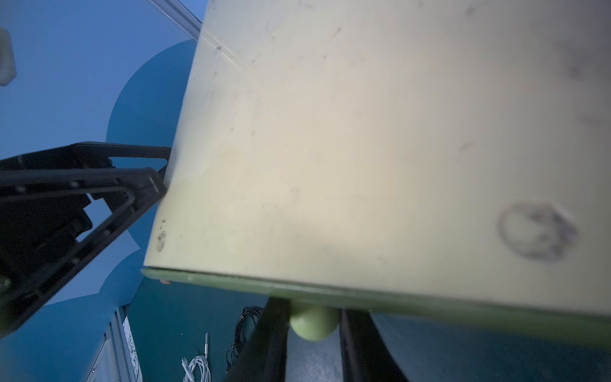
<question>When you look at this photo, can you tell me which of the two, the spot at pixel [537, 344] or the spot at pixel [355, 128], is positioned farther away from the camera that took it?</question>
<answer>The spot at pixel [537, 344] is the farther one.</answer>
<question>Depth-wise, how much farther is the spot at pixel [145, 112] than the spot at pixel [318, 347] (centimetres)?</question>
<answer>About 26.5 cm.</answer>
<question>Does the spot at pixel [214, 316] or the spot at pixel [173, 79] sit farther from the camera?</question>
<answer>My answer is the spot at pixel [173, 79].</answer>
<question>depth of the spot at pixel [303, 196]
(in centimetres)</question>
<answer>About 6.6 cm from the camera.</answer>
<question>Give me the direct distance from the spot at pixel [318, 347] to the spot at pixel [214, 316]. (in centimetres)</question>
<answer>Around 21.6 cm, point to point.</answer>
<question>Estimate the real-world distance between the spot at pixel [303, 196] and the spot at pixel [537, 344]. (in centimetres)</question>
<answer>approx 24.8 cm</answer>
